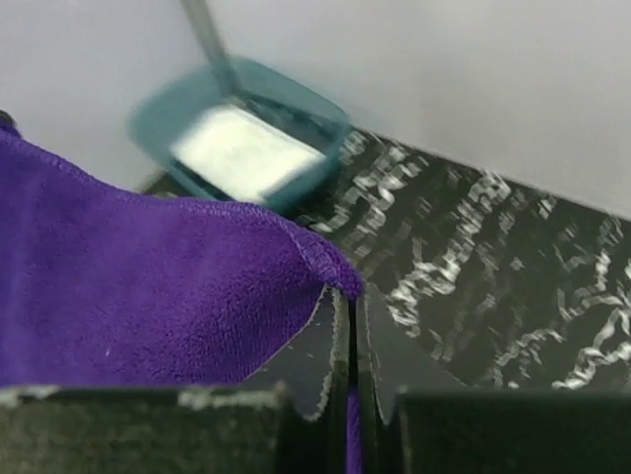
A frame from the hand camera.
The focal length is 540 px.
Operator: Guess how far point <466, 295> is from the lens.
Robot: 25.8 in
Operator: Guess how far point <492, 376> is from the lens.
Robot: 23.1 in
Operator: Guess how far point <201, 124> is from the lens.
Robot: 36.2 in
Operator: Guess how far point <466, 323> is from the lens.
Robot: 25.0 in
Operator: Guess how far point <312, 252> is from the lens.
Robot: 5.6 in
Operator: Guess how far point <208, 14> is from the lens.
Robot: 36.1 in
